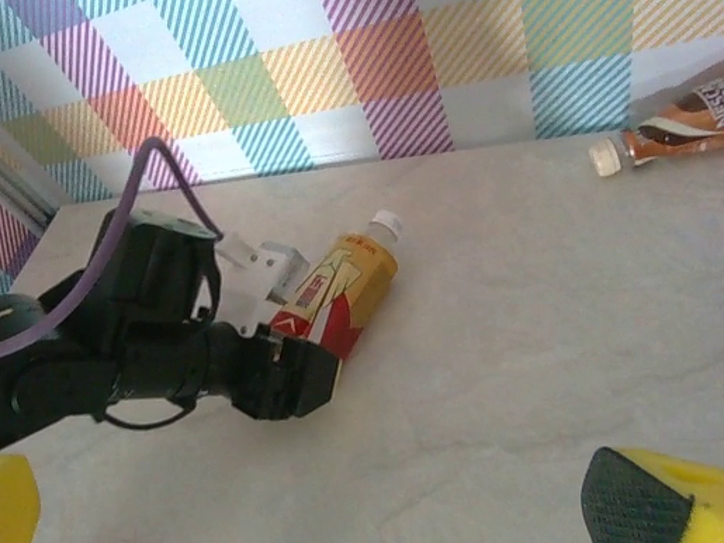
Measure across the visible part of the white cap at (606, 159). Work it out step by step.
Physical size ≈ 3.3 cm
Endpoints: (597, 142), (613, 173)
Apparent size = √((613 - 597)² + (173 - 142)²) = 35 px
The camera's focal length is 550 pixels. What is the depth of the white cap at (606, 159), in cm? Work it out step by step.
Depth = focal length × physical size / apparent size = 550 × 3.3 / 35 = 51.9 cm
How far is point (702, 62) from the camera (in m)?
0.491
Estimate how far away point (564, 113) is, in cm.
56.3
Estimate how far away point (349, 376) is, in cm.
50.3
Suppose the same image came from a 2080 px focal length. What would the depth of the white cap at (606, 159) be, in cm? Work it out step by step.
Depth = focal length × physical size / apparent size = 2080 × 3.3 / 35 = 196.1 cm
